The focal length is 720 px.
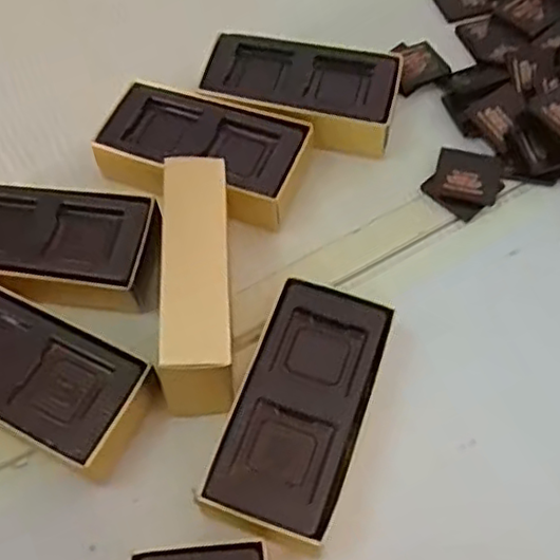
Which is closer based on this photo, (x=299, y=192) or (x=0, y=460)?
(x=0, y=460)

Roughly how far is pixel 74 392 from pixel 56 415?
0.013 meters

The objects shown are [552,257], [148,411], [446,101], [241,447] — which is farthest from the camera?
[446,101]

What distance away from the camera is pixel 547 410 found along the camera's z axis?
0.348 m

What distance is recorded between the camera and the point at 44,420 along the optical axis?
12.44 inches

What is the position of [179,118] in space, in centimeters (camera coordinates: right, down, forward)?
(-5.8, -9.2, 40.6)

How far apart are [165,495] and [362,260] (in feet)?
0.522

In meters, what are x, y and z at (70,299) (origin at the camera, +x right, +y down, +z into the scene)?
(-0.108, 0.010, 0.366)

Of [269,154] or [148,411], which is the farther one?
[269,154]

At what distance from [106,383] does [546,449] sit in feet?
0.674

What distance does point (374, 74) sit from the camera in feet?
1.383

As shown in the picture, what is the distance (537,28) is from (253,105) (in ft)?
0.640

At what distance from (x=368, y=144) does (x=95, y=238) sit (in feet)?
0.534

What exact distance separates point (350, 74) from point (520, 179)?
4.54 inches

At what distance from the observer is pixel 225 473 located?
30.3cm

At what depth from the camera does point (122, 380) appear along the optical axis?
1.068 ft

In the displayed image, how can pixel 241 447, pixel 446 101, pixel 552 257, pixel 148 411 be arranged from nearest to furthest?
1. pixel 241 447
2. pixel 148 411
3. pixel 552 257
4. pixel 446 101

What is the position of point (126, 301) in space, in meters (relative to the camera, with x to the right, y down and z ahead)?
(-0.081, 0.011, 0.374)

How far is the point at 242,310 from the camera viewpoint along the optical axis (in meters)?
0.378

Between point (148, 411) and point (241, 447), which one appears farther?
point (148, 411)

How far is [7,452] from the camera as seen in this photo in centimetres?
34.0

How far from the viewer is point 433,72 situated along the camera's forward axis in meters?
0.450

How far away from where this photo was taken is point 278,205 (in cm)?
40.2
